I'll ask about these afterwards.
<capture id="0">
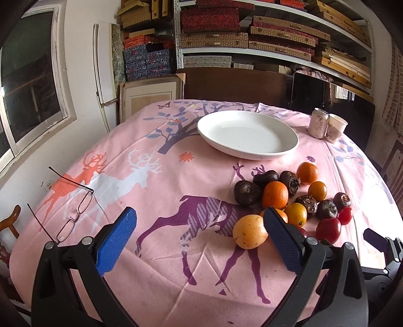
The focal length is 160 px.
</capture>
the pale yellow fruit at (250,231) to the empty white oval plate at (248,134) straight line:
30.3 centimeters
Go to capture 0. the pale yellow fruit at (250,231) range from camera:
15.1 centimeters
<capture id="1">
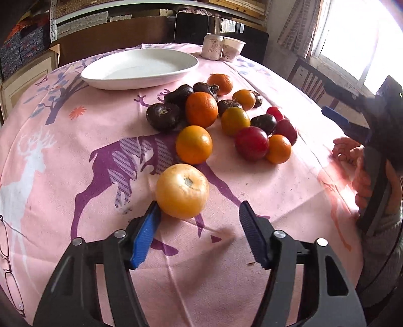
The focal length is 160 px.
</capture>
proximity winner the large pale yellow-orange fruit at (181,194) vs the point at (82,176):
The large pale yellow-orange fruit at (181,194)
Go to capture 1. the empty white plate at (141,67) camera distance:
29.7 centimeters
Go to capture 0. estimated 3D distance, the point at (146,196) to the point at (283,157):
29.5 centimeters
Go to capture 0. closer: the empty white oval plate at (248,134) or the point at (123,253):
The point at (123,253)
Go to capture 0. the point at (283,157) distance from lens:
31.4 centimeters
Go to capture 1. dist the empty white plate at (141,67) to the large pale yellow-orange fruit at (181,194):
34.4 centimeters
